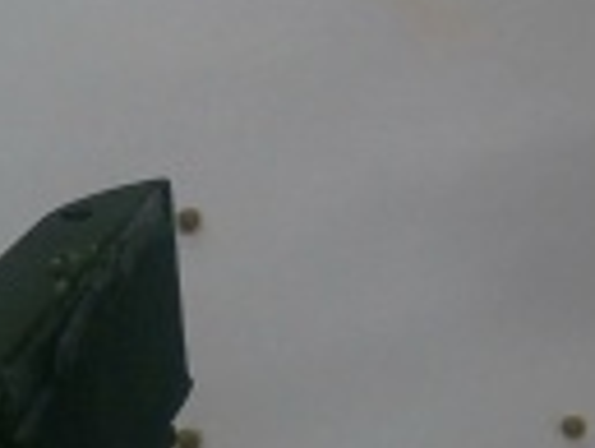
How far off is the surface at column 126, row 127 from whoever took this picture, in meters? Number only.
0.213
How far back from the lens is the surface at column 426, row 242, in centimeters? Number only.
21.3
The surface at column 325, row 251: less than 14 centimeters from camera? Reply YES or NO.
NO.
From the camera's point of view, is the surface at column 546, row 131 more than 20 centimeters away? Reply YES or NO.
YES.
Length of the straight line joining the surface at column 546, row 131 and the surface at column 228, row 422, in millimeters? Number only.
117
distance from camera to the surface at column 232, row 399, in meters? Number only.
0.179
